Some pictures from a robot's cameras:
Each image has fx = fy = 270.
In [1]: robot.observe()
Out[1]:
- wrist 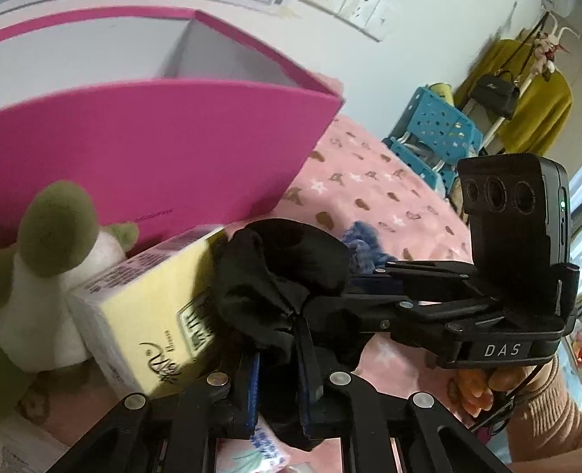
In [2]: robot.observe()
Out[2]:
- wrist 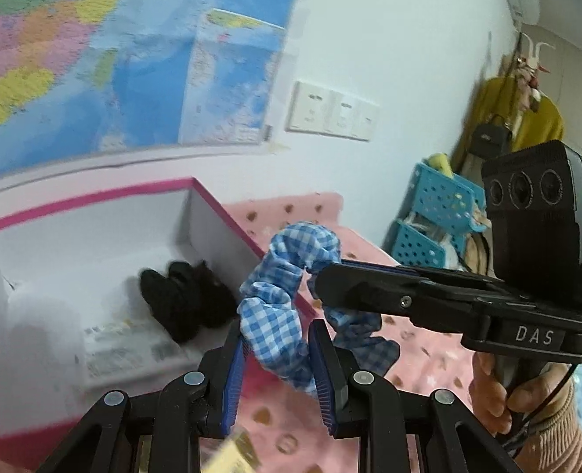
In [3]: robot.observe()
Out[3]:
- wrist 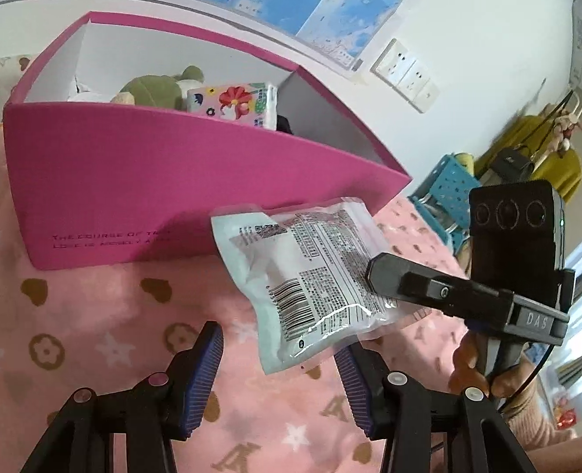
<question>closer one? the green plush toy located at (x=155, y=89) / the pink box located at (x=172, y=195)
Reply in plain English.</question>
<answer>For the green plush toy located at (x=155, y=89) versus the pink box located at (x=172, y=195), closer to the camera is the pink box.</answer>
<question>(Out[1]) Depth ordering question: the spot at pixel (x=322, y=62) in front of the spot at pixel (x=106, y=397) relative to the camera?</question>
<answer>no</answer>
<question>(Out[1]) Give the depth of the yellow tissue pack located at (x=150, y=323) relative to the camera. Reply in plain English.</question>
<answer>The distance between the lens and the yellow tissue pack located at (x=150, y=323) is 7.0 centimetres.</answer>
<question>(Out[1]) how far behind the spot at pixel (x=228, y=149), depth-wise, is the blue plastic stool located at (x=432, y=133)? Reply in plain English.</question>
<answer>Taking the spot at pixel (x=228, y=149) as the reference, the blue plastic stool located at (x=432, y=133) is farther away by 59.7 centimetres.</answer>
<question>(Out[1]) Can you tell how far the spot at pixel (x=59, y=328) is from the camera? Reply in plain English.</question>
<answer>The estimated depth of the spot at pixel (x=59, y=328) from the camera is 6.0 centimetres.</answer>
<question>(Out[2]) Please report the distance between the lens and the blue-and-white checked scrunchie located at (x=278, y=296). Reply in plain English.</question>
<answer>The blue-and-white checked scrunchie located at (x=278, y=296) sits 11.5 centimetres from the camera.</answer>
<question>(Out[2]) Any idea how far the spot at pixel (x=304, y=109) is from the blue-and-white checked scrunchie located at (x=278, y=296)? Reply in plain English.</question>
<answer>The spot at pixel (x=304, y=109) and the blue-and-white checked scrunchie located at (x=278, y=296) sit about 37.0 centimetres from each other.</answer>
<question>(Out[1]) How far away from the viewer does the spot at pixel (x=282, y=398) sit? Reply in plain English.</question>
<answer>The estimated depth of the spot at pixel (x=282, y=398) from the camera is 8.9 centimetres.</answer>
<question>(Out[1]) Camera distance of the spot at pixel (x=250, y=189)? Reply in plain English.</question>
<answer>The z-distance from the camera to the spot at pixel (x=250, y=189) is 16.2 centimetres.</answer>
